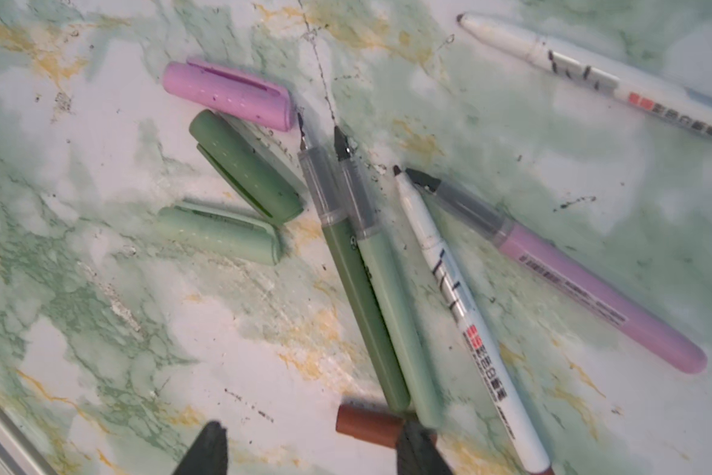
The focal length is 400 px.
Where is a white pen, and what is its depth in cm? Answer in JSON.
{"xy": [456, 292], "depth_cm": 16.0}
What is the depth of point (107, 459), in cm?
21.7
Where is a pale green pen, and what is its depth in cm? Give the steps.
Pixel: (371, 237)
Endpoints: (335, 126), (435, 428)
Size in the image = sqrt((435 - 335)^2 + (428 - 126)^2) = 318 px
Actual size: about 12.5 cm
Distance = focal length * actual size / size in the image = 400 * 12.5 / 318 = 15.7 cm
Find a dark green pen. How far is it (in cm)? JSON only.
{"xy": [315, 156], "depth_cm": 16.6}
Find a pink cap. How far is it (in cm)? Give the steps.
Pixel: (206, 83)
Endpoints: (165, 69), (294, 113)
Size in the image = sqrt((294 - 165)^2 + (113 - 69)^2) = 136 px
Actual size: about 5.8 cm
Distance = focal length * actual size / size in the image = 400 * 5.8 / 136 = 17.1 cm
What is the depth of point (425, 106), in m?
0.161
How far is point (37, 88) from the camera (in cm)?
20.0
